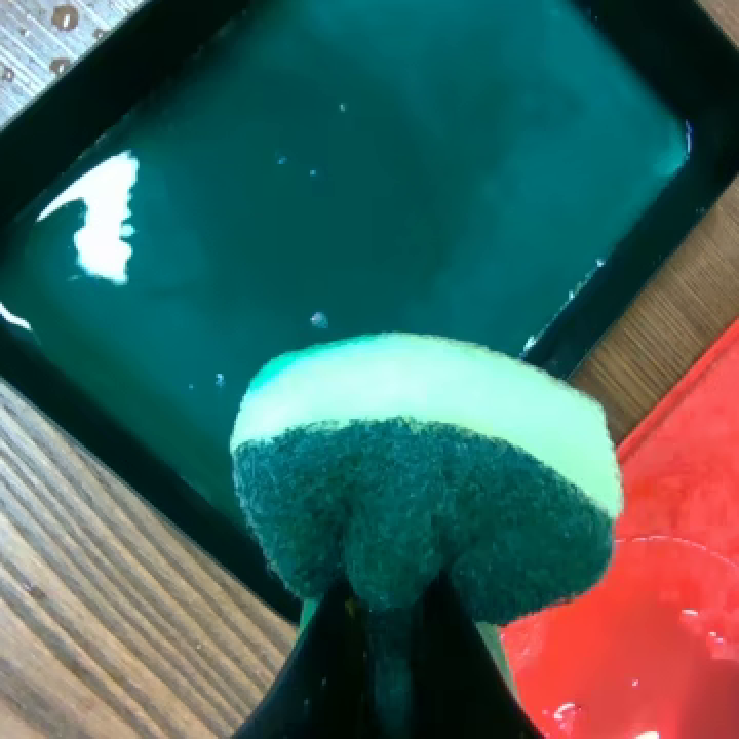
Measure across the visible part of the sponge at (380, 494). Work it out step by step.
True span ≈ 4.8 cm
Edges: (258, 540), (603, 411)
Span in the image = sqrt((603 - 258)^2 + (540 - 411)^2) = 368 px
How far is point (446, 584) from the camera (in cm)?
8.7
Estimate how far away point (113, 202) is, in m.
0.238
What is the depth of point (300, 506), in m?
0.083
